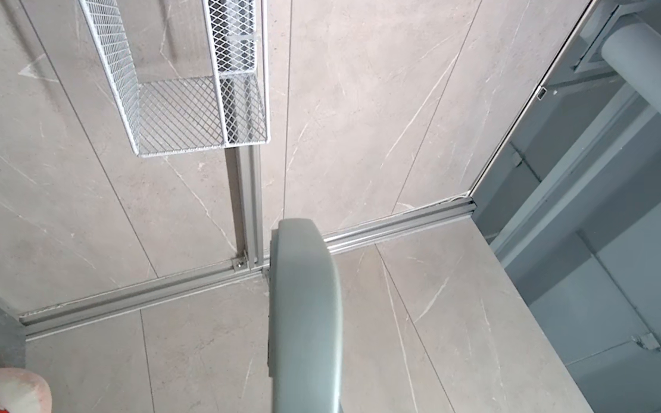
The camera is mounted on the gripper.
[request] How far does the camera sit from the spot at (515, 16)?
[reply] Approx. 60 cm.
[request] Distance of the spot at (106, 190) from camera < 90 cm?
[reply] Yep.
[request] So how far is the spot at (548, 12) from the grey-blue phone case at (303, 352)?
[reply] Approx. 69 cm.
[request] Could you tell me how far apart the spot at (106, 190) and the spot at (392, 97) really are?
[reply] Approx. 43 cm.
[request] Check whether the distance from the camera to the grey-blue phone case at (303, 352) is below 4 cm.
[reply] Nope.
